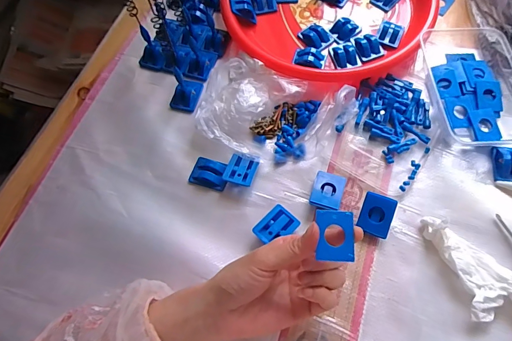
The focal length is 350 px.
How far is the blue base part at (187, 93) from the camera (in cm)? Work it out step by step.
Edges: (175, 68), (191, 113)
True size ≈ 6.1 cm
Apparent size = √((191 − 175)² + (113 − 68)²) = 48 px
Depth = focal length × true size ÷ apparent size = 350 × 6.1 ÷ 48 = 44.5 cm
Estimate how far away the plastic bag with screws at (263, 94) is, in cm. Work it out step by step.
Edges: (210, 74), (351, 118)
True size ≈ 18.0 cm
Apparent size = √((351 − 210)² + (118 − 74)²) = 148 px
Depth = focal length × true size ÷ apparent size = 350 × 18.0 ÷ 148 = 42.6 cm
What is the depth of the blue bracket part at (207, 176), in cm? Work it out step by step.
Edges: (190, 172), (226, 182)
True size ≈ 4.4 cm
Apparent size = √((226 − 190)² + (182 − 172)²) = 37 px
Depth = focal length × true size ÷ apparent size = 350 × 4.4 ÷ 37 = 41.6 cm
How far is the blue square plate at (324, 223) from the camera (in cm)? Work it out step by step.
Edges: (334, 210), (334, 262)
True size ≈ 4.3 cm
Apparent size = 262 − 210 = 52 px
Depth = focal length × true size ÷ apparent size = 350 × 4.3 ÷ 52 = 28.9 cm
